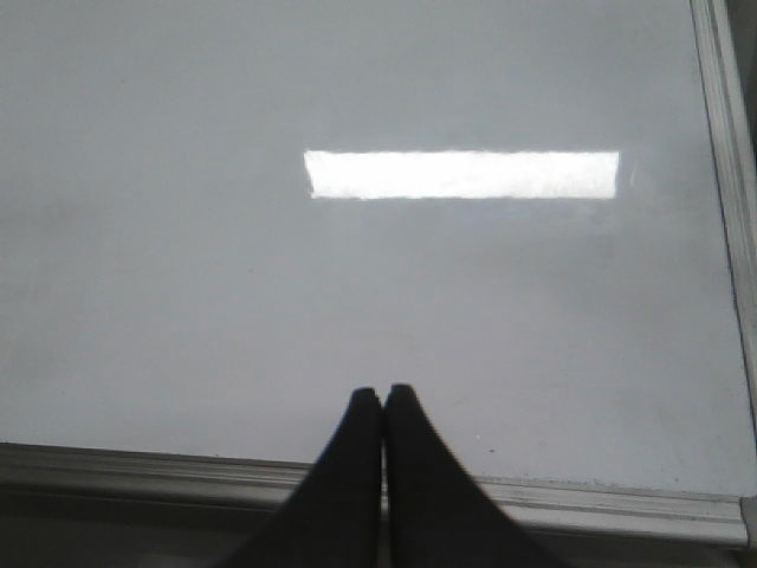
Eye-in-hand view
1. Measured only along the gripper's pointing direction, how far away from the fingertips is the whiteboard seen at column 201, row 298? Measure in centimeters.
It's 17.6 centimetres.
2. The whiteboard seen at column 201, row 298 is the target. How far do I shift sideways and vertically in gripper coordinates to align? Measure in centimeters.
The gripper should go 9.1 centimetres to the left and 4.6 centimetres down.
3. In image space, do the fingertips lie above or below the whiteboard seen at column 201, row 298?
In the photo, the fingertips are below the whiteboard seen at column 201, row 298.
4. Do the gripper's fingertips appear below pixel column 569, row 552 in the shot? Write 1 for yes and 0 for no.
0.
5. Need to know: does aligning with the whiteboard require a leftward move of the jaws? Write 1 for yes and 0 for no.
1
